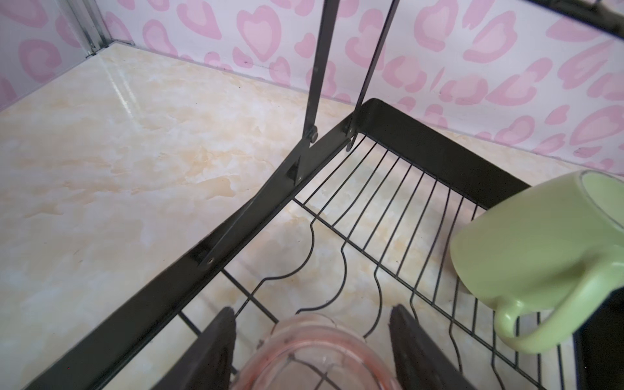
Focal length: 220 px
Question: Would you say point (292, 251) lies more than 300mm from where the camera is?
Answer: No.

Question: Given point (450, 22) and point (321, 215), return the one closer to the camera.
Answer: That would be point (321, 215).

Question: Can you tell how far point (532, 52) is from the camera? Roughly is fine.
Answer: The depth is 325mm.

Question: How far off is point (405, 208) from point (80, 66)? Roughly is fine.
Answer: About 494mm.

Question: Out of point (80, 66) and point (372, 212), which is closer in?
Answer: Closer: point (372, 212)

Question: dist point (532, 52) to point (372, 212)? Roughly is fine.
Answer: Around 345mm, point to point.

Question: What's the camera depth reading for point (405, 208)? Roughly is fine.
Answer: Depth: 267mm.

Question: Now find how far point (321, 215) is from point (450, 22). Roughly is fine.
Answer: Looks like 326mm.

